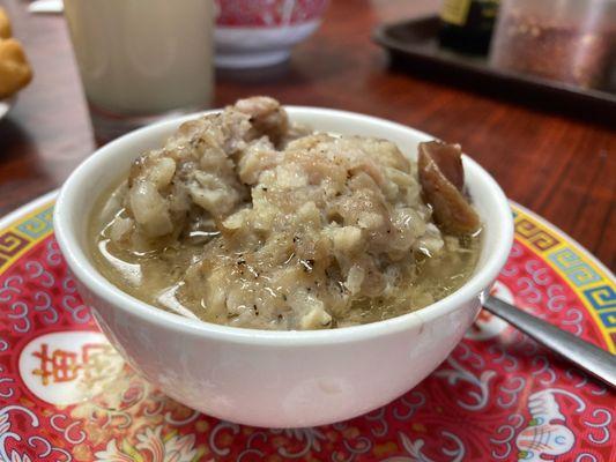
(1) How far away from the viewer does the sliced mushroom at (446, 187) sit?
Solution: The sliced mushroom at (446, 187) sits about 23.2 cm away.
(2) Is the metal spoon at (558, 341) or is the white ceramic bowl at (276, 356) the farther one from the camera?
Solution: I'd go with the metal spoon.
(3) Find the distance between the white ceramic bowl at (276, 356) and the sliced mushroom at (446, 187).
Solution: They're about 7.4 cm apart.
